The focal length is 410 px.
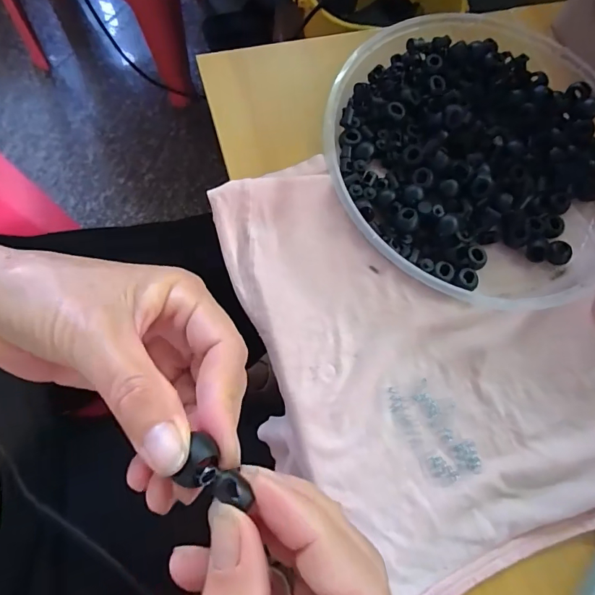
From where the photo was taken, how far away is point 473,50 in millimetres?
317

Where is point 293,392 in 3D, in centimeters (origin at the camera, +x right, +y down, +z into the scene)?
(-0.2, 6.0, 26.9)

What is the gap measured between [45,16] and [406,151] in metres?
1.043

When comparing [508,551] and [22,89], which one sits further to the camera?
[22,89]

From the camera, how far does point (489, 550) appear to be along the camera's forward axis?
0.254m

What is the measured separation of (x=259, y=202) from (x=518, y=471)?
24.2 cm

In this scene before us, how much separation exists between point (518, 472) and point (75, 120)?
98.3 cm

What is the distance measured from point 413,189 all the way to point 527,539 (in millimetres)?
232

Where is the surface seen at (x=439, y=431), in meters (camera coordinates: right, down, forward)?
(0.091, 0.085, 0.269)

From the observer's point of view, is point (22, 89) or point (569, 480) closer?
point (569, 480)

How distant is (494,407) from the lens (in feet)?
0.903

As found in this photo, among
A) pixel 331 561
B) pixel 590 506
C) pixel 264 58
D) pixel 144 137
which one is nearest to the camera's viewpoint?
pixel 331 561

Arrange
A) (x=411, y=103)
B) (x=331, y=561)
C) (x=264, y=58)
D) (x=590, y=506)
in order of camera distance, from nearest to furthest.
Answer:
(x=331, y=561)
(x=590, y=506)
(x=411, y=103)
(x=264, y=58)

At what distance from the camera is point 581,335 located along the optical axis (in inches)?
11.48

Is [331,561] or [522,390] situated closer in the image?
[331,561]

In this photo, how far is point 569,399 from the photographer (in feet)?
0.919

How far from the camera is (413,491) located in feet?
0.850

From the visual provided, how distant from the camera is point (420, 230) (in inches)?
11.28

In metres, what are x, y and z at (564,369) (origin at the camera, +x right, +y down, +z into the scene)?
(0.186, 0.049, 0.285)

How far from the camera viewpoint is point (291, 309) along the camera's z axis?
0.925 feet

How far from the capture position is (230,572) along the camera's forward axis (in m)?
0.127

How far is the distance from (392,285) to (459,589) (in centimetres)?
18.3

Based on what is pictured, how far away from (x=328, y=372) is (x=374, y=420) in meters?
0.041
